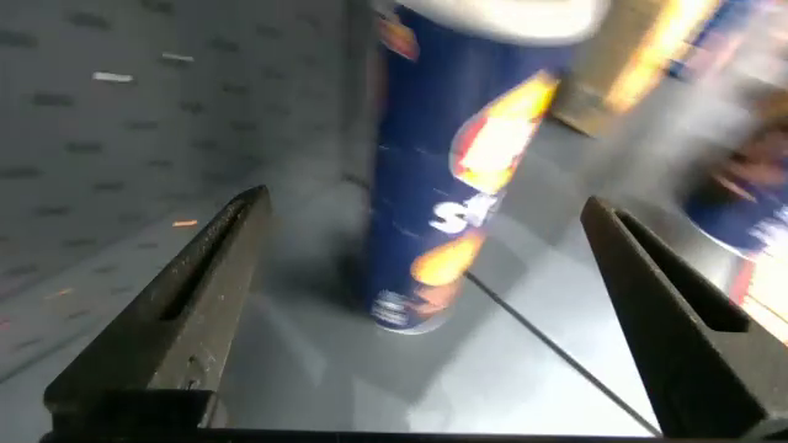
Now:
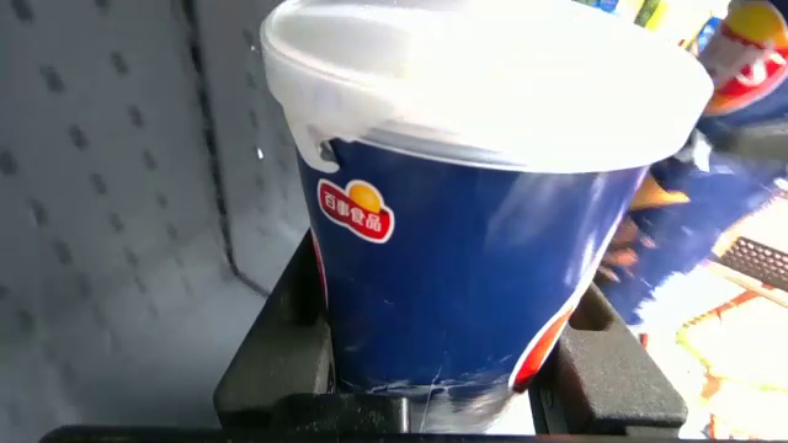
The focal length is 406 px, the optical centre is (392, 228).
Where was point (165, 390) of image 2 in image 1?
[297, 252]
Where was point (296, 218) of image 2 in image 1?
hidden
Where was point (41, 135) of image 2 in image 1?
[247, 28]
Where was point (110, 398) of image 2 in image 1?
[259, 249]
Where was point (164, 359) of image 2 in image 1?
[297, 230]
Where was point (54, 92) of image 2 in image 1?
out of view
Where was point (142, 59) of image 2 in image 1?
out of view
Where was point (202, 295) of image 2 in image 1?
[326, 188]
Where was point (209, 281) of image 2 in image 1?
[333, 177]
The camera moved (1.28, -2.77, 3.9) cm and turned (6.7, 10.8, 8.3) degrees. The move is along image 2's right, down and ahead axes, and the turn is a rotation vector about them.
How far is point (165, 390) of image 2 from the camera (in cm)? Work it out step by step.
Same point in image 1: (297, 252)
Lens distortion: small
Without the rotation = (297, 252) rotated by (-6.7, -10.8, -8.3) degrees = (218, 324)
Disparity in y = 324 - 390 = -66 px
Pixels from centre = 324 - 228 = 96 px
Depth = (focal length * move down - pixels from centre * move ahead) / disparity = (406 * (-2.77) - 96 * 3.9) / (-66) = (-1124.62 - 374.4) / (-66) = -1499.02 / (-66) = 22.7 cm
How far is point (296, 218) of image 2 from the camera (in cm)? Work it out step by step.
Same point in image 1: hidden, so can't triangulate
Depth by eye: about 33.8 cm
